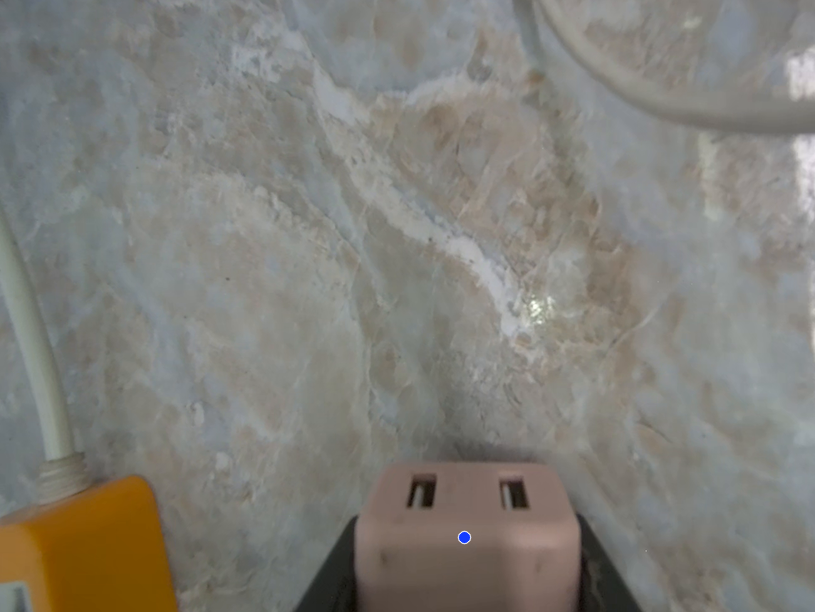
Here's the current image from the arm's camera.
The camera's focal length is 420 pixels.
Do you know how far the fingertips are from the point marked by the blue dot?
2.7 cm.
